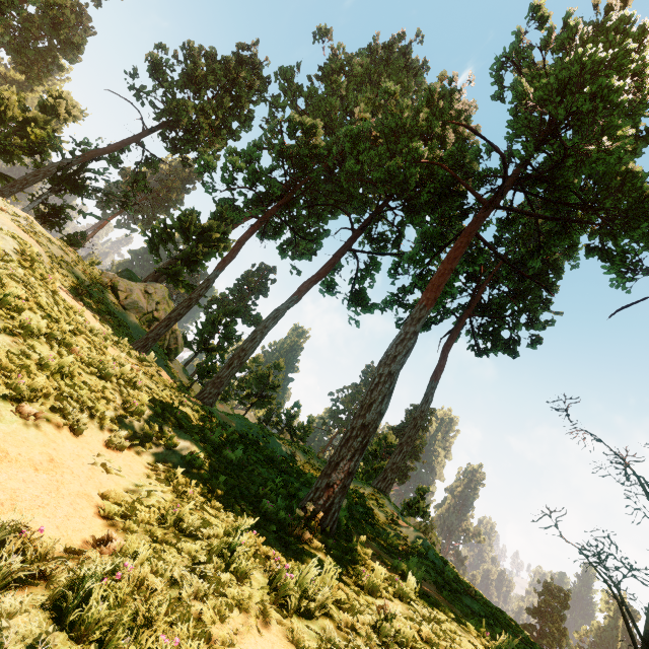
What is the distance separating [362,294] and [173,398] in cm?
1381

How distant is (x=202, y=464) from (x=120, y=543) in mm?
4213

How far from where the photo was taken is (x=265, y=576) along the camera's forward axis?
4789mm

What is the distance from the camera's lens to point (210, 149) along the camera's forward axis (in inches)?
1183

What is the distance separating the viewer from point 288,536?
6602 mm

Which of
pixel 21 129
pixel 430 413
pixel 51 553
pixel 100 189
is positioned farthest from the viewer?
pixel 430 413

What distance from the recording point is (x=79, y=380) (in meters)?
7.33

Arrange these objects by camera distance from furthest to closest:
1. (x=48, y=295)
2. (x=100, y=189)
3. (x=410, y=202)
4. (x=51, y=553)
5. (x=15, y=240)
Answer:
(x=100, y=189) > (x=410, y=202) > (x=15, y=240) > (x=48, y=295) > (x=51, y=553)

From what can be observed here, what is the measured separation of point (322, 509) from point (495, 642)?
389 centimetres

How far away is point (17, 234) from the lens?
1380cm

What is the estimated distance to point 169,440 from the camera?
27.2 feet

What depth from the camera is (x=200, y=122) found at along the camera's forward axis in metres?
28.7

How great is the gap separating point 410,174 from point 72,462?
1785cm

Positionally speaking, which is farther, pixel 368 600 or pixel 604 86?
pixel 604 86

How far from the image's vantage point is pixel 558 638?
4809 cm

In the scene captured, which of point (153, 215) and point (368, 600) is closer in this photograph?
point (368, 600)

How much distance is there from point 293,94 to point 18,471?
47.6 meters

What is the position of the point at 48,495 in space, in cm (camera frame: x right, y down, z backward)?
(-355, 220, -417)

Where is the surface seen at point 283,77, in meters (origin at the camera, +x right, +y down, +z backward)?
(-4.96, -29.84, -39.22)

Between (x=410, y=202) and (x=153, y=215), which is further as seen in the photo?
(x=153, y=215)

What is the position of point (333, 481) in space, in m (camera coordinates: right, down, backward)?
(0.22, 3.98, -8.24)

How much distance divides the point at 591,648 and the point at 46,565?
10713 cm

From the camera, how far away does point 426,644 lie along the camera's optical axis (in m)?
4.82
